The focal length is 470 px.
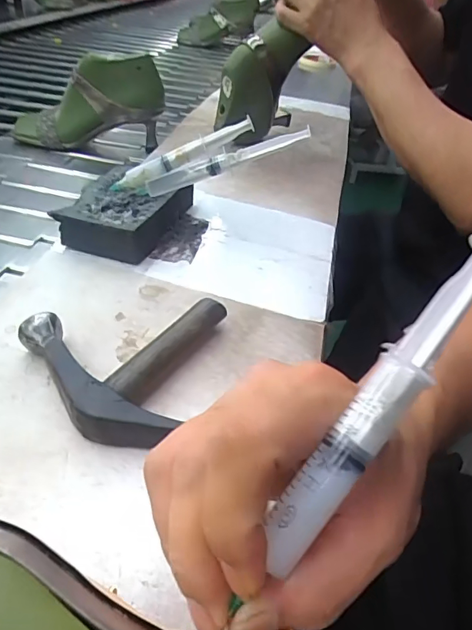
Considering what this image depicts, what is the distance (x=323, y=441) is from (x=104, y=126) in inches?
27.15

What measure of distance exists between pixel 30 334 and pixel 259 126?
505mm

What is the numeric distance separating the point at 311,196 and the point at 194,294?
0.799ft

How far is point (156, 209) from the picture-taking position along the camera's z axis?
42.1 centimetres

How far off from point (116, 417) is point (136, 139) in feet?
2.101

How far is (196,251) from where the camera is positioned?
44.3 cm

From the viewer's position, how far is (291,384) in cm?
16.4

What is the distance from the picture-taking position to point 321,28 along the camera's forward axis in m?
0.592

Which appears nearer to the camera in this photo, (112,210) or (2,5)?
(112,210)

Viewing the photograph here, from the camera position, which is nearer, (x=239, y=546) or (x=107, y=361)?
(x=239, y=546)

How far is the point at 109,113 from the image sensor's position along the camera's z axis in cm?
70.7

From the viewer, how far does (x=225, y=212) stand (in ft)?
1.634

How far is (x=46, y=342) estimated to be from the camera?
303 mm

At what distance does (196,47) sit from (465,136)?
4.113 feet

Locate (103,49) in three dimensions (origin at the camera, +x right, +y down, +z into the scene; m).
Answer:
(-0.463, -0.927, 1.637)

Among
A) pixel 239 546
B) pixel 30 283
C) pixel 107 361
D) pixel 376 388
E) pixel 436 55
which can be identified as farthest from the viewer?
pixel 436 55

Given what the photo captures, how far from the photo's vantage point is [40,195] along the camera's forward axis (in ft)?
2.068

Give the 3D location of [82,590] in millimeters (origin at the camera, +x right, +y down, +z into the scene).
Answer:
(-49, 88, 150)

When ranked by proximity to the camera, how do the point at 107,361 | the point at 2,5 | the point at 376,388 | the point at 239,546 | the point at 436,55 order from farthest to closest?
the point at 2,5 → the point at 436,55 → the point at 107,361 → the point at 376,388 → the point at 239,546

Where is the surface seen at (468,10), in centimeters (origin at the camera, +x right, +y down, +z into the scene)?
(34.5, -45.0, 69.4)

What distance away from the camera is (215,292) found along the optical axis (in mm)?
393

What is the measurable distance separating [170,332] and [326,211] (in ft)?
0.975

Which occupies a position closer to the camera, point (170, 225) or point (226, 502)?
point (226, 502)
